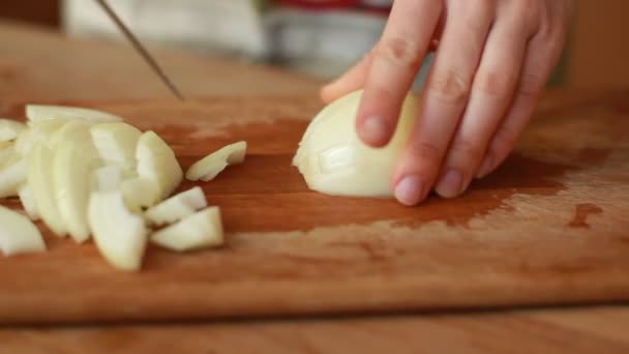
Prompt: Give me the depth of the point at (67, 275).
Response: 37.8 cm

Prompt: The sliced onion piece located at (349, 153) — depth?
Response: 43.4 cm

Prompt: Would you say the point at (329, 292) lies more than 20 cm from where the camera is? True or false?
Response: True

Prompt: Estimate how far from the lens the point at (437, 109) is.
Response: 42.5 cm

